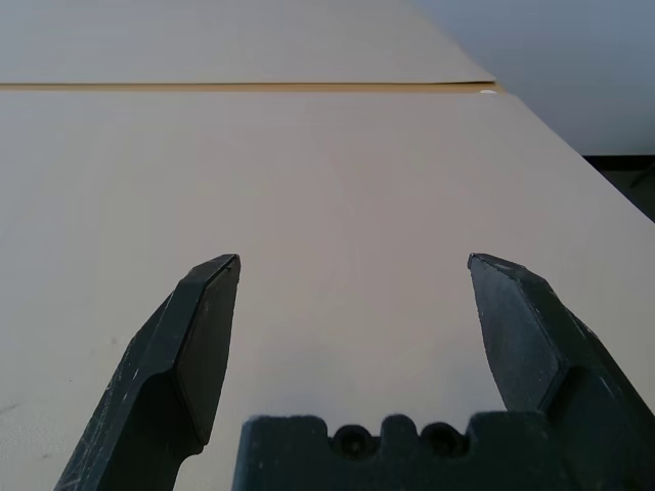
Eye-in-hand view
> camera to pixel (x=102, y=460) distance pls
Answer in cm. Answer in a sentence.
Pixel (x=102, y=460) appears at a camera distance of 6.2 cm.
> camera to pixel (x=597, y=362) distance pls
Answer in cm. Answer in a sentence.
Pixel (x=597, y=362) appears at a camera distance of 7.5 cm.
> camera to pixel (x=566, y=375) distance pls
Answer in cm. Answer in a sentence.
Pixel (x=566, y=375) appears at a camera distance of 7.6 cm.
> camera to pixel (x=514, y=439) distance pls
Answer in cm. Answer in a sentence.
Pixel (x=514, y=439) appears at a camera distance of 5.9 cm.
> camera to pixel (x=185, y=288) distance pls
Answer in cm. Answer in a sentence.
Pixel (x=185, y=288) appears at a camera distance of 9.9 cm.
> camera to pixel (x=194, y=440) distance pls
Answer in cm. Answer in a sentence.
Pixel (x=194, y=440) appears at a camera distance of 8.9 cm.
